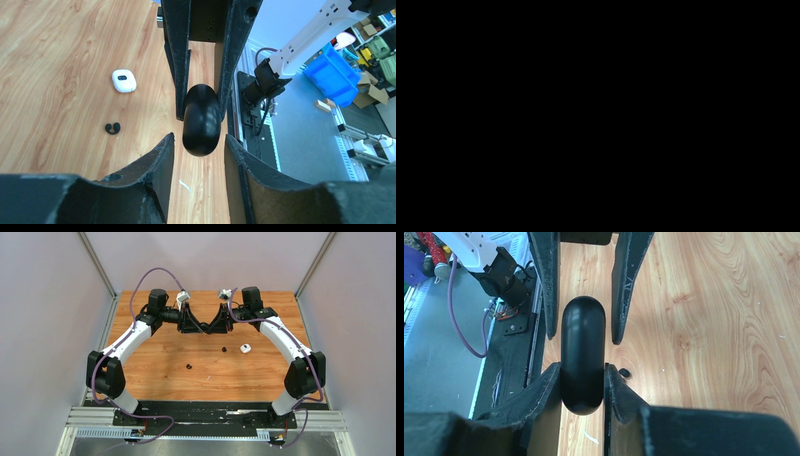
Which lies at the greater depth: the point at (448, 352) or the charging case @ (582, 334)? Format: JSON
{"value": "point at (448, 352)"}
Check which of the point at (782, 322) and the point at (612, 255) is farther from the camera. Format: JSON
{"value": "point at (612, 255)"}
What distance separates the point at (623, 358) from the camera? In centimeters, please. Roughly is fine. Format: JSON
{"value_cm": 44}
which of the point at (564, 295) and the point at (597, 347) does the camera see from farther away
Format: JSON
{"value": "point at (564, 295)"}
